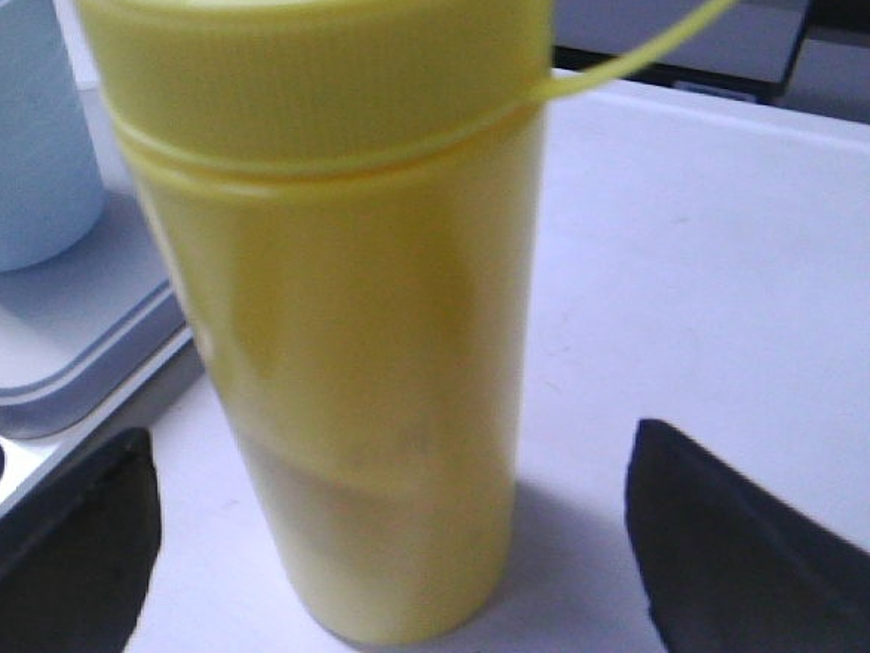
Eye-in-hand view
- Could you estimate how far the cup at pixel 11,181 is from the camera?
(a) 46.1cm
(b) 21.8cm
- b
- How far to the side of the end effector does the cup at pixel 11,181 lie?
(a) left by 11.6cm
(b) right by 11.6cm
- a
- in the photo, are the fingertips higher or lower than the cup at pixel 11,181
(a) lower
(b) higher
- a
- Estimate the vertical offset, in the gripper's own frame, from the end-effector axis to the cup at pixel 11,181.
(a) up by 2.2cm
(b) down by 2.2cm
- a
